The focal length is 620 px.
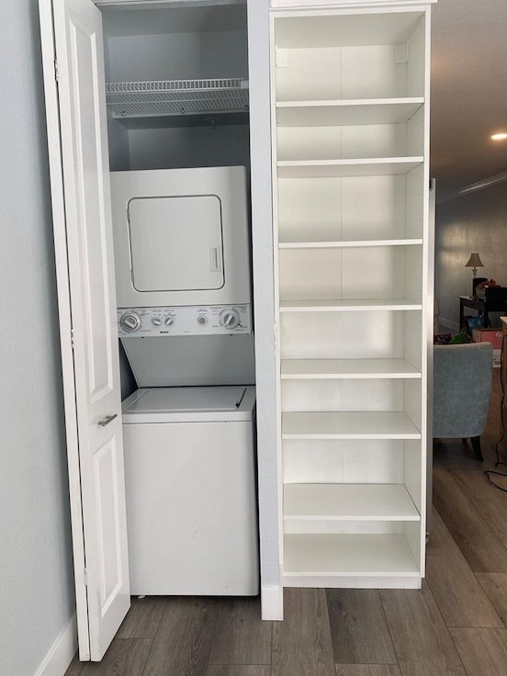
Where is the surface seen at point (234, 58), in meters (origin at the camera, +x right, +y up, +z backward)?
(-0.09, 1.31, -2.86)

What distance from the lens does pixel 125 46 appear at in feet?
9.47

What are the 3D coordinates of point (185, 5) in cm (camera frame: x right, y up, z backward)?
(-25, 121, -224)

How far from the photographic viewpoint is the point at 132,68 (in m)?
2.93

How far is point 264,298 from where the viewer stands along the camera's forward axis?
2266 mm

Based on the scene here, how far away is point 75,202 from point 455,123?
12.3 ft

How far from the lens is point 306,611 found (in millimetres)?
2452

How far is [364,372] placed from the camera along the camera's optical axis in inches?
96.0

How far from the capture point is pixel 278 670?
6.89 ft

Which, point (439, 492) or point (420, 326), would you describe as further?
point (439, 492)

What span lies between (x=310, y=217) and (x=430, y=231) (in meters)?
0.54

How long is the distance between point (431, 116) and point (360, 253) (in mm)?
2363

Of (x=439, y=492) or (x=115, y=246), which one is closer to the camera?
(x=115, y=246)

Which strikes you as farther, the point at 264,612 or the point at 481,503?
the point at 481,503

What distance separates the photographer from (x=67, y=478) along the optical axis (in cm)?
223

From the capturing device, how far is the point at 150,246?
8.31 ft

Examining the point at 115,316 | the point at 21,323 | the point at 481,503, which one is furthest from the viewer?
the point at 481,503

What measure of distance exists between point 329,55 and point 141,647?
2465 millimetres

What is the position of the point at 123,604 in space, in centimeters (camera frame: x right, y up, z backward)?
(-50, -102, -238)

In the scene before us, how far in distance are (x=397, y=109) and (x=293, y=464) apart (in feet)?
5.25

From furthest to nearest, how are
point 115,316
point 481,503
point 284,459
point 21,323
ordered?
point 481,503
point 284,459
point 115,316
point 21,323

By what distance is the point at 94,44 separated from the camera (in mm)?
2129

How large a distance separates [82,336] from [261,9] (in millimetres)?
1283
